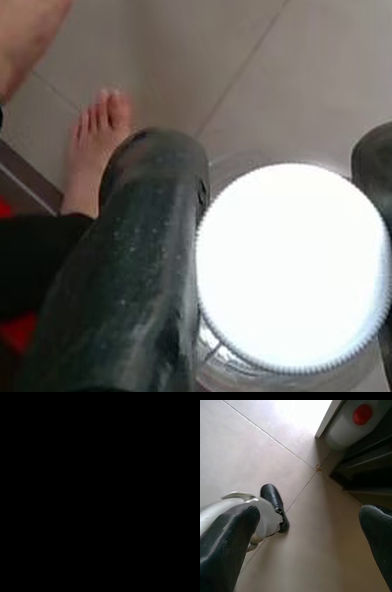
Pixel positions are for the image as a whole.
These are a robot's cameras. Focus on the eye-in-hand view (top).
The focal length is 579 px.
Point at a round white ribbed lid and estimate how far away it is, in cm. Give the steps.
Pixel: (293, 266)
Endpoints: (293, 163), (293, 374)
Apparent size = 374 - 163 = 211 px
True size ≈ 2.7 cm
Depth = focal length × true size / apparent size = 579 × 2.7 / 211 = 7.4 cm
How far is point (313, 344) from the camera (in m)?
0.07
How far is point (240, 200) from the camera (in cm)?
7.8
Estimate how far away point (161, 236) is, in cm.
6.7
